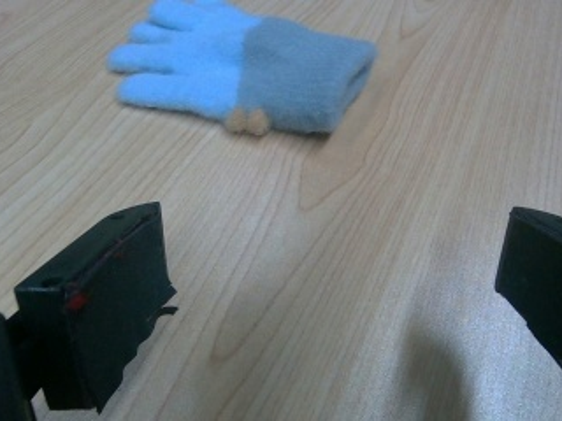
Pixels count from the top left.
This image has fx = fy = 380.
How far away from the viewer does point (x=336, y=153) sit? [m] Close to 0.156 m.
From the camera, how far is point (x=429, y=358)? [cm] I'd estimate 10.6 cm.
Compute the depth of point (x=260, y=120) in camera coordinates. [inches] The depth is 6.3 in.
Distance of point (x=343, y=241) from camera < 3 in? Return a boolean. false
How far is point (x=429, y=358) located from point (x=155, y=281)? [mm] I'd say 78 mm.
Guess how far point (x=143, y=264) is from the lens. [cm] It's about 8.4 cm away.
